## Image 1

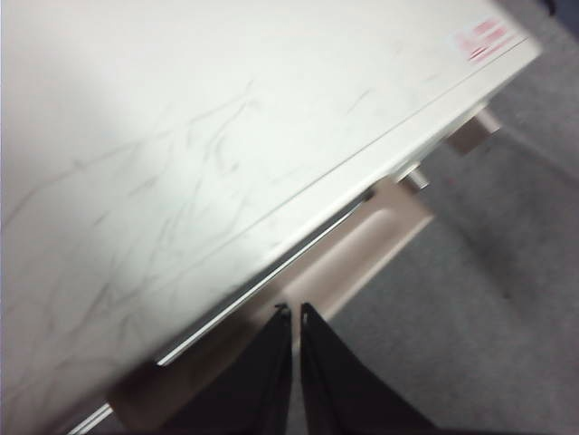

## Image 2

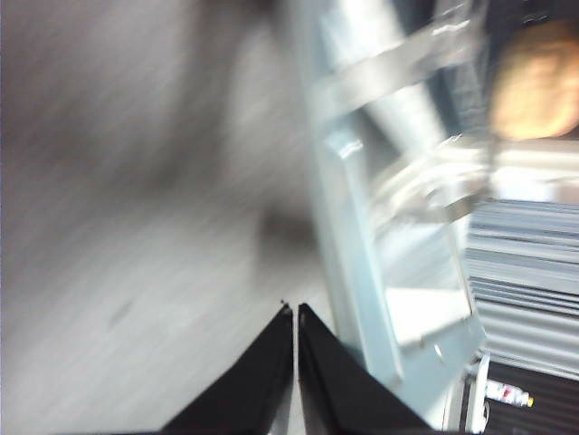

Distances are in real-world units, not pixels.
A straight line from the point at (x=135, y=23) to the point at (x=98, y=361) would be 120 millimeters long.
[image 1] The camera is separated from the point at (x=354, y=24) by 194 millimeters.
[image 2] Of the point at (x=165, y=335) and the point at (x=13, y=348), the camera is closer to the point at (x=13, y=348).
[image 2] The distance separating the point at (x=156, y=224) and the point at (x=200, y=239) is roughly 26 millimeters.
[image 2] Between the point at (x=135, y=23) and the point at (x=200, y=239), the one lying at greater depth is the point at (x=200, y=239).
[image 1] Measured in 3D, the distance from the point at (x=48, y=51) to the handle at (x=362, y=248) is 129 millimeters.
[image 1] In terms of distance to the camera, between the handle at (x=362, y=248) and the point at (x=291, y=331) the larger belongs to the handle at (x=362, y=248).
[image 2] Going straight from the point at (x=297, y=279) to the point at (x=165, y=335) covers 110 millimeters.
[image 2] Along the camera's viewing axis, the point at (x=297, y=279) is 268 millimeters out.
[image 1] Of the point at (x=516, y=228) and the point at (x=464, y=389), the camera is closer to the point at (x=464, y=389).
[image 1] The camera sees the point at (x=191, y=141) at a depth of 139 millimeters.
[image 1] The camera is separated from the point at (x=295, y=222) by 140 millimeters.
